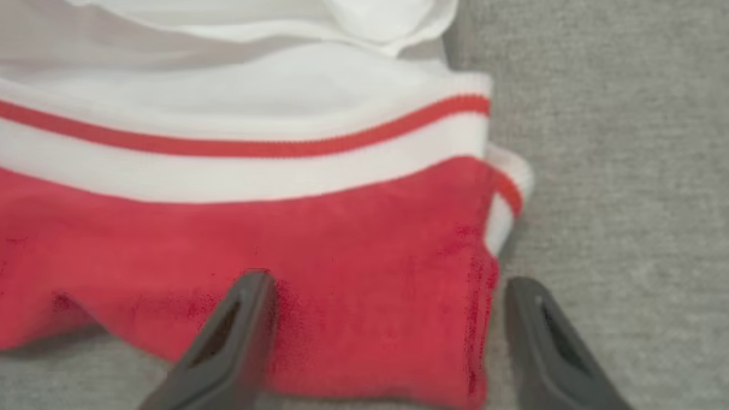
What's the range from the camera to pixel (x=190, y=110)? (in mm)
123
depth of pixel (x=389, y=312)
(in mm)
92
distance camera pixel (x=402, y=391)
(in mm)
88
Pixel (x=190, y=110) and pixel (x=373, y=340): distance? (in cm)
6.3
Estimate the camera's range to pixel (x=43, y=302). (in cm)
10.8
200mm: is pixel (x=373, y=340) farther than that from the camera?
No
